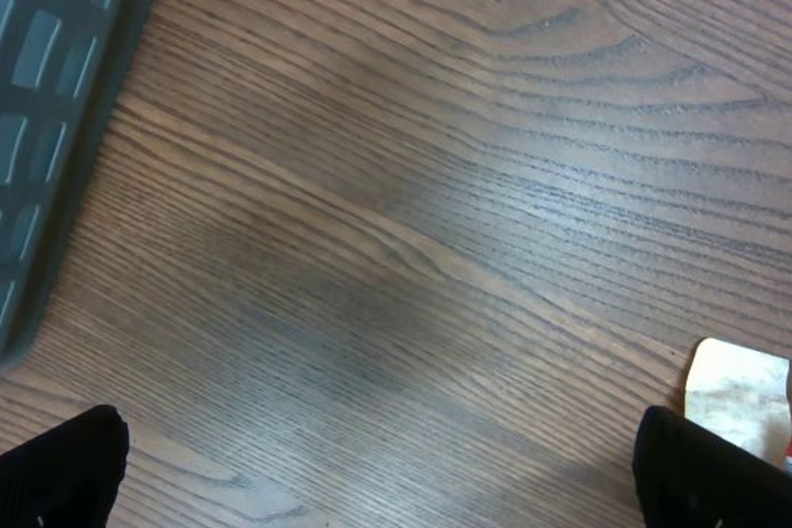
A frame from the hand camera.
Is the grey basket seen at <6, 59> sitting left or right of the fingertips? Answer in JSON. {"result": "left"}
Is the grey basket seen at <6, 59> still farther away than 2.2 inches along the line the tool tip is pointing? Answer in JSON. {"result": true}
